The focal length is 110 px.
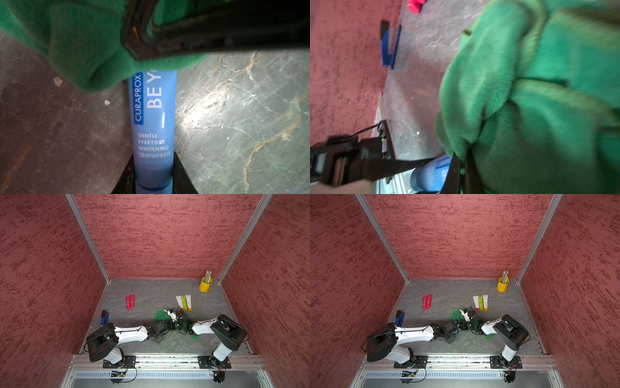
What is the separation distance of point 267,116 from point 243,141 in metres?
0.029

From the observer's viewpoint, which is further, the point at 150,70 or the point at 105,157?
the point at 105,157

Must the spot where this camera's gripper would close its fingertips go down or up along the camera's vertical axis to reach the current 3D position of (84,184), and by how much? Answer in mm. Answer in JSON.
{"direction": "down", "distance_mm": 26}

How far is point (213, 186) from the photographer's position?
0.333 feet

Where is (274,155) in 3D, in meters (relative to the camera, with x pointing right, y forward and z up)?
(0.110, 0.098, -0.051)

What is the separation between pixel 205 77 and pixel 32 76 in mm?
145

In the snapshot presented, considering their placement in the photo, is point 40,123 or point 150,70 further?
point 40,123

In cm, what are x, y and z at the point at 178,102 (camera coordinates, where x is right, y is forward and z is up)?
(2.1, 9.3, -0.5)

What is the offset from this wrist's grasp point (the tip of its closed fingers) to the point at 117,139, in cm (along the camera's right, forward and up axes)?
(-3.3, 0.1, 1.4)

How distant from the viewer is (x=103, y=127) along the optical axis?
95 mm

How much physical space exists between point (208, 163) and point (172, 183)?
44 mm

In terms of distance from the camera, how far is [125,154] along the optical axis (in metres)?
0.098

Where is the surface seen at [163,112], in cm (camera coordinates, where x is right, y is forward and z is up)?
(0.6, 7.1, -1.0)

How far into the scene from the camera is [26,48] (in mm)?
88

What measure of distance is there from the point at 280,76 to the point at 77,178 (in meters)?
0.198

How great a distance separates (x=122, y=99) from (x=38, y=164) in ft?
0.317

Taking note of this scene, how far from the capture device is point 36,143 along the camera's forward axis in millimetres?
97

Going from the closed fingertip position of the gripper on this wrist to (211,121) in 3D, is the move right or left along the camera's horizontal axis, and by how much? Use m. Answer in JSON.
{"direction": "right", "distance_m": 0.051}

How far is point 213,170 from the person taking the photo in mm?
100

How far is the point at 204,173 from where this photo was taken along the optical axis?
0.100m

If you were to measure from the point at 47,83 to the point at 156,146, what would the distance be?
103 millimetres

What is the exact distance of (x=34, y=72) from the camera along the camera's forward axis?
3.56 inches

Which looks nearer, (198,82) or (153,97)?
(153,97)

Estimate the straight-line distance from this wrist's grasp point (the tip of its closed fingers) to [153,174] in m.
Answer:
0.027

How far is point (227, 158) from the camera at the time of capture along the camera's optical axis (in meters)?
0.099
